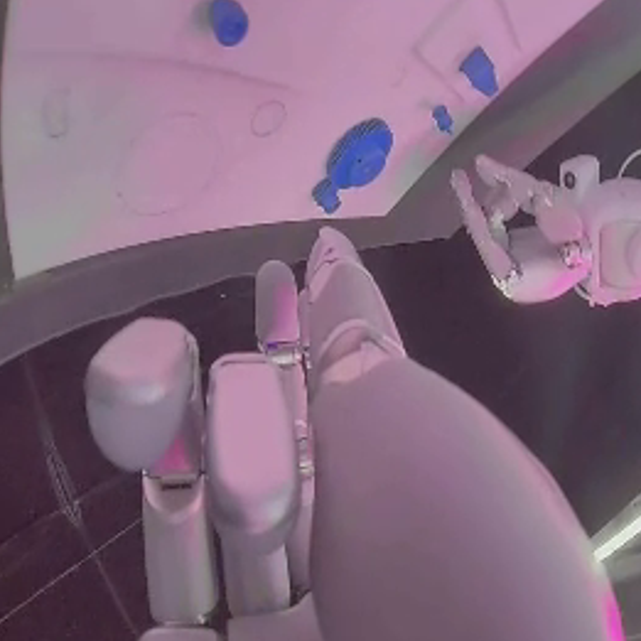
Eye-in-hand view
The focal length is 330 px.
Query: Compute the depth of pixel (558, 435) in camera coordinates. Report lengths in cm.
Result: 88.0
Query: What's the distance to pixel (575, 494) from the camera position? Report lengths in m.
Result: 0.865
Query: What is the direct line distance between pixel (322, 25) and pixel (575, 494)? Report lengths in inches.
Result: 51.2
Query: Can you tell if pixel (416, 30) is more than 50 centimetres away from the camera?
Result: no
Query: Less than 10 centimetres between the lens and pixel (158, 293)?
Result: no
